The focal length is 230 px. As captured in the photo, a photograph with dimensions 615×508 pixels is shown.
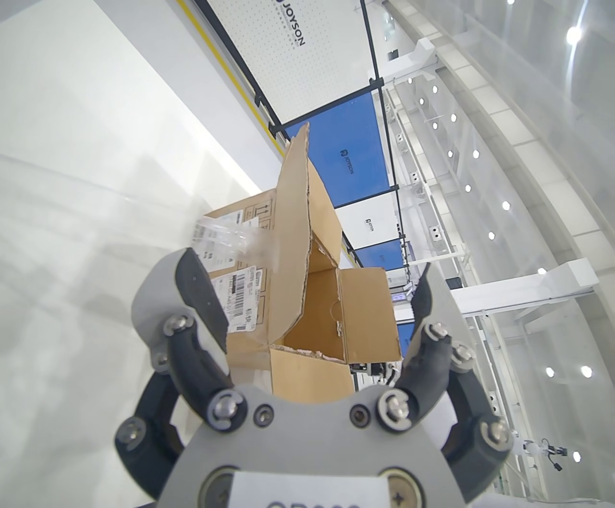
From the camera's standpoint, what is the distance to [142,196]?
12.18 inches

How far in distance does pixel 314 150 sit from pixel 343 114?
0.492m

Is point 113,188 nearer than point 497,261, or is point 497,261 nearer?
point 113,188

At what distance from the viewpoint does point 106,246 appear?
0.835ft

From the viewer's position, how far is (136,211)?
297 mm

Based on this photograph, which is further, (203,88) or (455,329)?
(203,88)

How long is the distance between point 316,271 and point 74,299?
17.68 inches

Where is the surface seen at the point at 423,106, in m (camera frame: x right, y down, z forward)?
(3.179, -4.300, 6.502)

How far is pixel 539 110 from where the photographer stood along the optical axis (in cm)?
378.0

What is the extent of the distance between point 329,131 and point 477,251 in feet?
17.313

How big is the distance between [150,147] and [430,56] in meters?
7.025

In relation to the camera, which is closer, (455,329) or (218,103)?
(455,329)

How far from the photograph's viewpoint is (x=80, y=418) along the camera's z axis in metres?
0.194

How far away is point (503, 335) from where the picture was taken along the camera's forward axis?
17.461 feet

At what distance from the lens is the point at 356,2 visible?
1528mm

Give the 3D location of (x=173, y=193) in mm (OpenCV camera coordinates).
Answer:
(-223, -97, 359)

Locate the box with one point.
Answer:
(292, 230)

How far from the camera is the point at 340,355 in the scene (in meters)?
0.489
